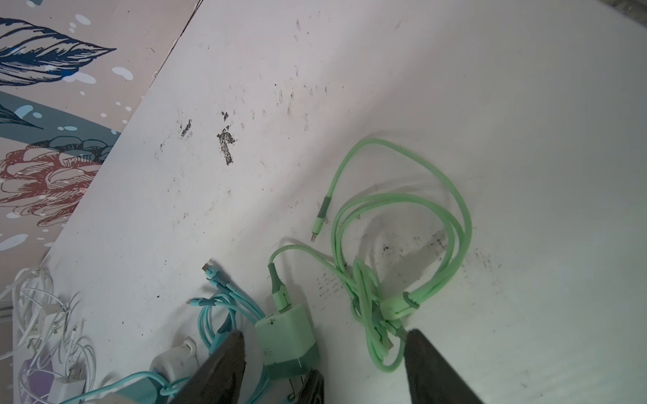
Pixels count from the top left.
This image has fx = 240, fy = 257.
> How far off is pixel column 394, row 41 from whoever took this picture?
About 20.5 cm.
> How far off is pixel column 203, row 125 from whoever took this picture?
About 32.5 cm.
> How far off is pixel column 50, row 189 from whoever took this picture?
About 50.9 cm.
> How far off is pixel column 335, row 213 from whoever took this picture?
About 21.5 cm.
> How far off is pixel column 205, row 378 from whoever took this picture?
About 6.9 cm.
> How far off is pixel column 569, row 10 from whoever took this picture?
About 15.0 cm.
